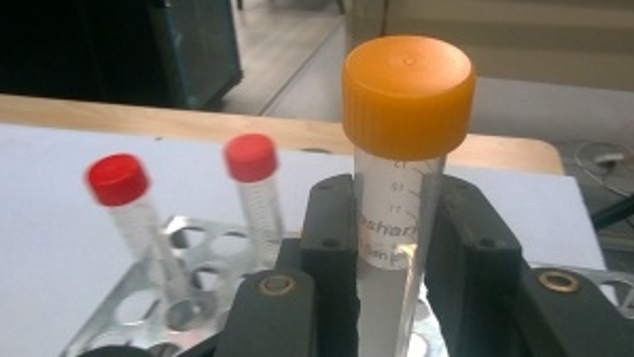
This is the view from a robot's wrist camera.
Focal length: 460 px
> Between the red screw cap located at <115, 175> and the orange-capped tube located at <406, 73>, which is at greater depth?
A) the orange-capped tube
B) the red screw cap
B
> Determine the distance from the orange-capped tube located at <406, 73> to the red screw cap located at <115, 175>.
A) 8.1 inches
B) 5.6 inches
B
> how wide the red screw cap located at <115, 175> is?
0.8 inches.
